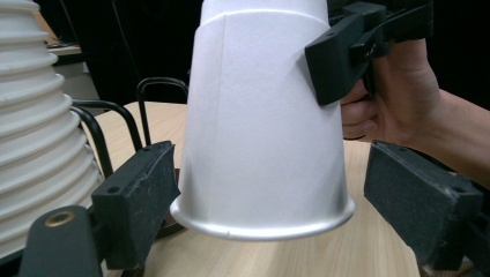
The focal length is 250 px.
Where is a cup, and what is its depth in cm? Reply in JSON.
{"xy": [260, 133], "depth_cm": 9.4}
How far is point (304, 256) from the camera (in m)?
0.209
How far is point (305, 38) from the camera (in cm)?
9.4
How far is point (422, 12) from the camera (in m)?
0.111
